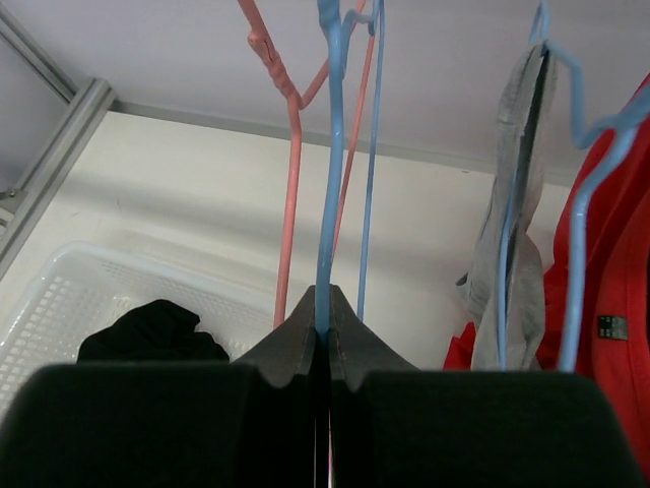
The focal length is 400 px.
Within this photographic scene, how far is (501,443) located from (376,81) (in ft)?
1.782

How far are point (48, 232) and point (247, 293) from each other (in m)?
0.415

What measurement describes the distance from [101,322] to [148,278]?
0.460 ft

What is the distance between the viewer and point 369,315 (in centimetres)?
53.1

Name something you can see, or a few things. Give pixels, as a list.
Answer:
- bare blue hanger (327, 203)

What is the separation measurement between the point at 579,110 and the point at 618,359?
33.6 centimetres

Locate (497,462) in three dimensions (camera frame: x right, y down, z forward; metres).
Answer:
(0.013, 0.016, 0.029)

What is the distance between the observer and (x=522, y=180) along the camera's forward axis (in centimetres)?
24.1

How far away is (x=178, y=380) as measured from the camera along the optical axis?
0.108 ft

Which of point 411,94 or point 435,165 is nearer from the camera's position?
point 411,94

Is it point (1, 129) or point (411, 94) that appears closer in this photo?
point (411, 94)

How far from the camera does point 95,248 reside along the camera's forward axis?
0.489 m

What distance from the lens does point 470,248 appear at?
551mm

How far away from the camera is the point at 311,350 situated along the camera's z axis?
0.288ft

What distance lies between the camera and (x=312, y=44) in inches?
19.73

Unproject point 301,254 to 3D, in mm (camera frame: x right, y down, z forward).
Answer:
(-36, 8, 575)

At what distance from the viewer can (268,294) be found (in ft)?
1.821

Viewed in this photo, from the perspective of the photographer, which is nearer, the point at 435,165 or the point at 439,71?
the point at 439,71
